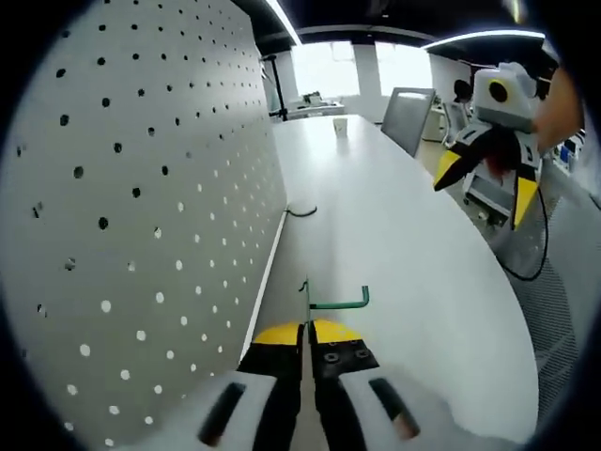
How far is the spot at (210, 155) from me, looking through this camera? [cm] Tell me briefly.

It's 14.0 centimeters away.

How far is the spot at (362, 139) from me, looking through this camera? [cm] Tell me briefly.

It's 75.6 centimeters away.

How far is the spot at (153, 267) from me, looking through this camera? [cm] Tell me briefly.

It's 8.4 centimeters away.

How far is the spot at (218, 178) from me, looking through this camera? [cm] Tell me briefly.

It's 15.3 centimeters away.

How far is the spot at (390, 132) from me, looking through this camera? [cm] Tell me briefly.

It's 90.2 centimeters away.

How far is the spot at (208, 209) from me, looking through this camera? [cm] Tell me briefly.

It's 14.1 centimeters away.

